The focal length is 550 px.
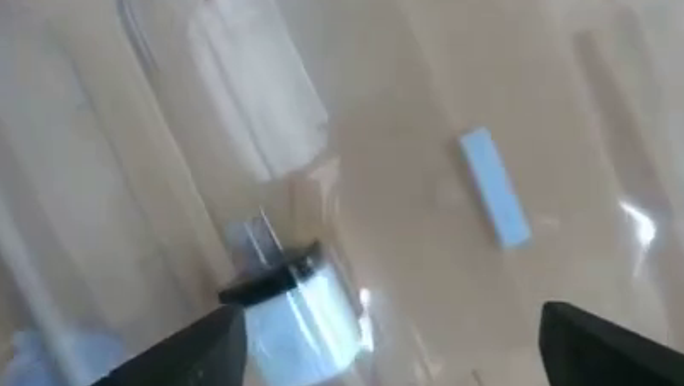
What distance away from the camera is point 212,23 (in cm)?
18.1

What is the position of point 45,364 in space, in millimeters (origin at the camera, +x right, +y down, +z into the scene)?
(-105, 61, 191)

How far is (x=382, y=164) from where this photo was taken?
0.181m

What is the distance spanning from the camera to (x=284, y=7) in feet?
0.589

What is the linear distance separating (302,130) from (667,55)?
119 mm

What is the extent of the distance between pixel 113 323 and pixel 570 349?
0.154 meters

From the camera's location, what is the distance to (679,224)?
17.8 cm

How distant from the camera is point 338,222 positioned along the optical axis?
0.601 ft

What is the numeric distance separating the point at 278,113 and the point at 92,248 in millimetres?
79

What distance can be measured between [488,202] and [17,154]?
158mm

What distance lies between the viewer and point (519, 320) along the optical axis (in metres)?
0.183

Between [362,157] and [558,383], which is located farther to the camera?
[362,157]

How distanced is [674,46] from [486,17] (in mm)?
60

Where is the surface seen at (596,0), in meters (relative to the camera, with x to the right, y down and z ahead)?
(0.080, -0.060, 0.175)

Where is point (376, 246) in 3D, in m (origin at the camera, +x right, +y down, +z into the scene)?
(0.012, 0.018, 0.183)

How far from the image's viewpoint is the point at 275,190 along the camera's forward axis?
7.23 inches

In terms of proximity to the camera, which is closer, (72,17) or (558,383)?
(558,383)

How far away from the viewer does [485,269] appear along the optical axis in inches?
7.17

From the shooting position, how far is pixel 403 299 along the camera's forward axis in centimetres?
18.4

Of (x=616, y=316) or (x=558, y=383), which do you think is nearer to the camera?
(x=558, y=383)

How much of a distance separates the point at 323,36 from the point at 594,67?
0.087 m
